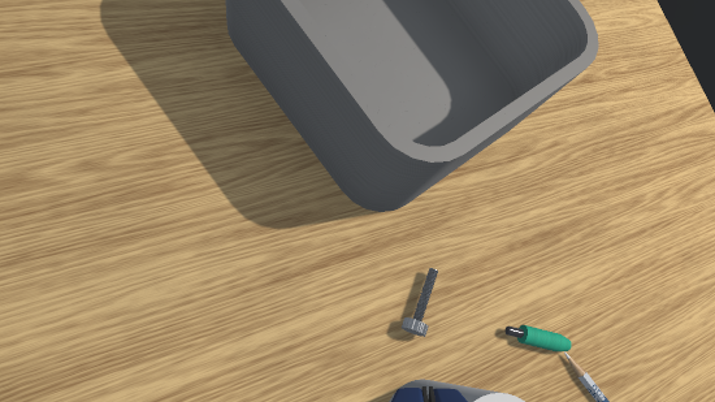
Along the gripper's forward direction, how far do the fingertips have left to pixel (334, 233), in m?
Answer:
about 0.131 m
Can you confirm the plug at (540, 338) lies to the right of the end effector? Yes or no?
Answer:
yes
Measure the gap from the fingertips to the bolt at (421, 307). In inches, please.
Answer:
about 4.7 in
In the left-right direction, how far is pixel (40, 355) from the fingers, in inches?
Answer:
6.6 in left
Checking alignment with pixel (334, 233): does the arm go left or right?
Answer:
left
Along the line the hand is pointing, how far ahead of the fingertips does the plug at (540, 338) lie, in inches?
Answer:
about 5.2 in
